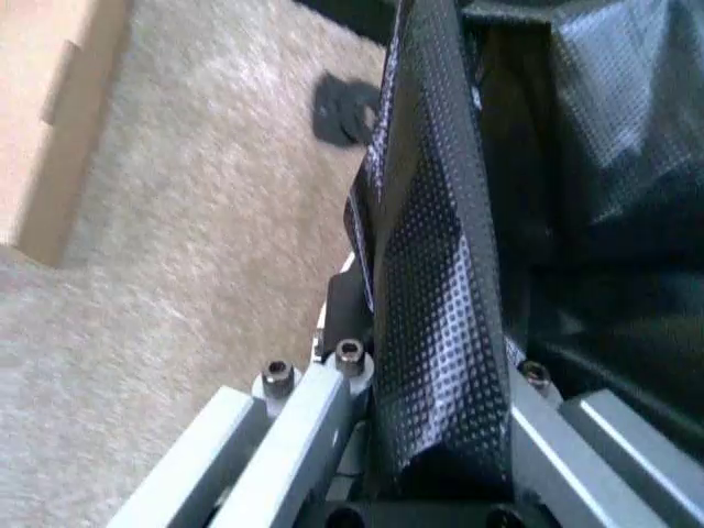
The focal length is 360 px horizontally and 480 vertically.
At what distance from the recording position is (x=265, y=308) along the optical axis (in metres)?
0.324

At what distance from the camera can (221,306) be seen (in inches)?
12.26

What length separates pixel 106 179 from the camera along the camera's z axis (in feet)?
0.977

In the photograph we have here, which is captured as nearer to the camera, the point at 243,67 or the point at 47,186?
the point at 47,186

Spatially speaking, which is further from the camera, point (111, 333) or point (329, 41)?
point (329, 41)

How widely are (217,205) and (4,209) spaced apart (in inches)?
5.60

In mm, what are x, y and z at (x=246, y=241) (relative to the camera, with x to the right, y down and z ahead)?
(-97, -16, 329)

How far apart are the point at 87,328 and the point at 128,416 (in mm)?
61

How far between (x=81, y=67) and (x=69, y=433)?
0.204 metres

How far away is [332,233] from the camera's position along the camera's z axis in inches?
14.19

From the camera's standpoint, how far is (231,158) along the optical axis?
33.8 cm

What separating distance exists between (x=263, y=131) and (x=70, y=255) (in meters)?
0.181

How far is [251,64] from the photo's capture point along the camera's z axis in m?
0.360

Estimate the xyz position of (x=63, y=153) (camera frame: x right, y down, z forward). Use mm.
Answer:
(-211, -61, 256)

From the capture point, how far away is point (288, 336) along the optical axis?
32.7cm

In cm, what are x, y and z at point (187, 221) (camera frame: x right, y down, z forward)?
(-14.6, -2.9, 31.4)

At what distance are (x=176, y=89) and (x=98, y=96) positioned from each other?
0.064m

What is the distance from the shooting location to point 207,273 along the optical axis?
31.2 cm

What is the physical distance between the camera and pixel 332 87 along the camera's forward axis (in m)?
0.387

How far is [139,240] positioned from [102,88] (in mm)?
98

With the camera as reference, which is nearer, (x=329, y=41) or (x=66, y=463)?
(x=66, y=463)
